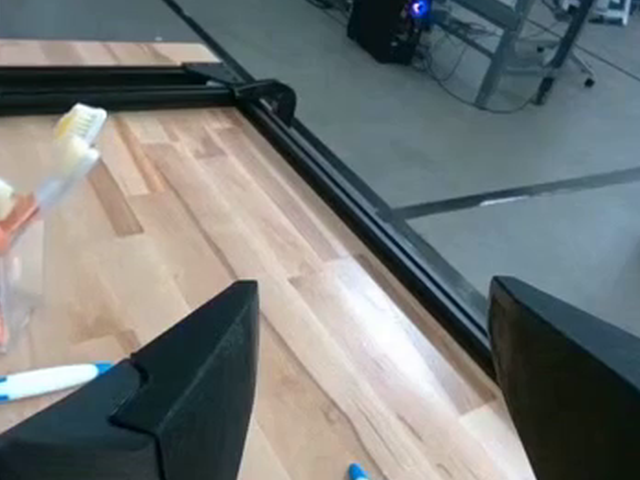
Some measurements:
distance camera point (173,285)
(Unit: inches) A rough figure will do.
about 18 inches
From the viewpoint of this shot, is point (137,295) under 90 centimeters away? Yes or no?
yes
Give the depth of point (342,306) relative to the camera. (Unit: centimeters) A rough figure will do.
about 48 centimeters
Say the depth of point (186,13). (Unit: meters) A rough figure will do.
about 3.41 meters
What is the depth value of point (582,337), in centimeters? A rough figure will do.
about 8 centimeters
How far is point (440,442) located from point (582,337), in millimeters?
about 342 millimeters
